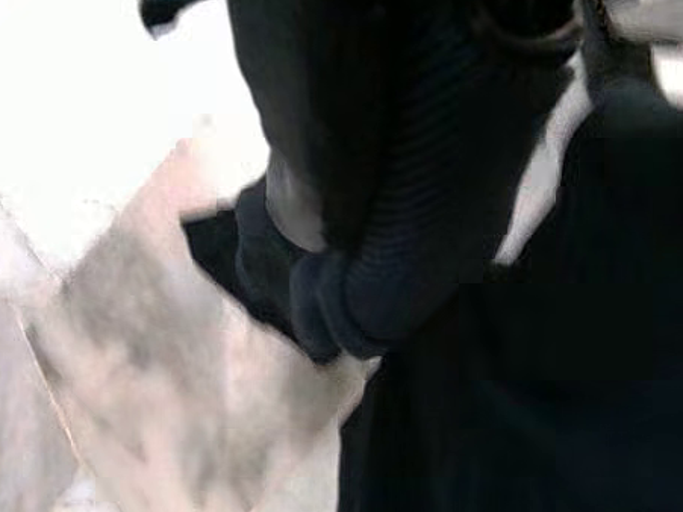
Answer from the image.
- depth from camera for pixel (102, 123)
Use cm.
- 62.5 cm
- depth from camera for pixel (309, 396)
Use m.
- 0.645 m
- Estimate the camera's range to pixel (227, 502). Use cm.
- 65.3 cm
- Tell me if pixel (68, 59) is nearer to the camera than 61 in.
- yes
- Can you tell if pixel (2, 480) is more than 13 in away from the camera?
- yes
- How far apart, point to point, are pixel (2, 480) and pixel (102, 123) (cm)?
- 39.7 cm
